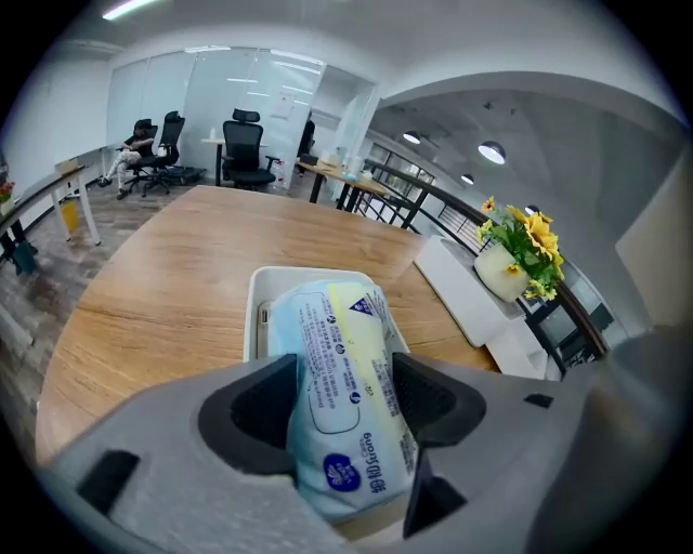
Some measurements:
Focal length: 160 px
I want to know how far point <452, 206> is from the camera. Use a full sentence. The distance from the camera to point <452, 206> is 1.110 metres.
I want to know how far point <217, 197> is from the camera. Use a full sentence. The distance from the camera to point <217, 197> is 0.326 metres.
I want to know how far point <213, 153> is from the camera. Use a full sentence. The distance from the camera to point <213, 153> is 2.002 metres.
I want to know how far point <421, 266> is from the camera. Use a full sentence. The distance from the camera to point <421, 266> is 0.381 metres.
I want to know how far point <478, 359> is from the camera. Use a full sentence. The distance from the camera to point <478, 359> is 0.231 metres.
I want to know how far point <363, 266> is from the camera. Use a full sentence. The distance from the camera to point <363, 266> is 0.313 metres.
